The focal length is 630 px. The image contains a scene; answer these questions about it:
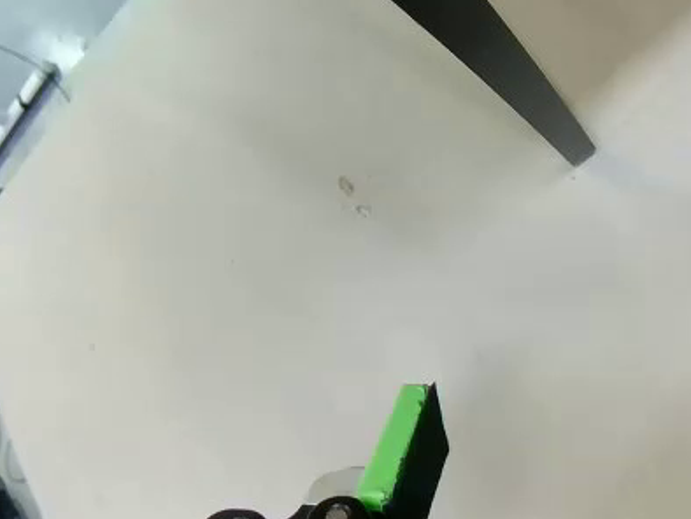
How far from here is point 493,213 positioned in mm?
209

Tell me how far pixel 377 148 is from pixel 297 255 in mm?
47

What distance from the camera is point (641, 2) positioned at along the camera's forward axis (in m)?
0.202

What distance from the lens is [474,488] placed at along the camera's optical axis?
0.203 meters

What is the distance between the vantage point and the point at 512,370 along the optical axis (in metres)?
0.204

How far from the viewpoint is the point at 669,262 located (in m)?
0.195

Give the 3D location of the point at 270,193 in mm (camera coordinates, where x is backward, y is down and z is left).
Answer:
(-227, -24, 27)

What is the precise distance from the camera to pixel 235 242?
22.9 centimetres

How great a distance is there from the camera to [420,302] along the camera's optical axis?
0.213 m

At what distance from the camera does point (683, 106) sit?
197mm

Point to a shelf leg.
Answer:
[477, 30]

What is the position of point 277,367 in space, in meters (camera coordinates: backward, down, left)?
(-0.222, 0.038, 0.024)

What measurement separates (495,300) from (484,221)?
0.027 meters

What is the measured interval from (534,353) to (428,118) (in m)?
0.089

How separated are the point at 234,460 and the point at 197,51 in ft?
0.521
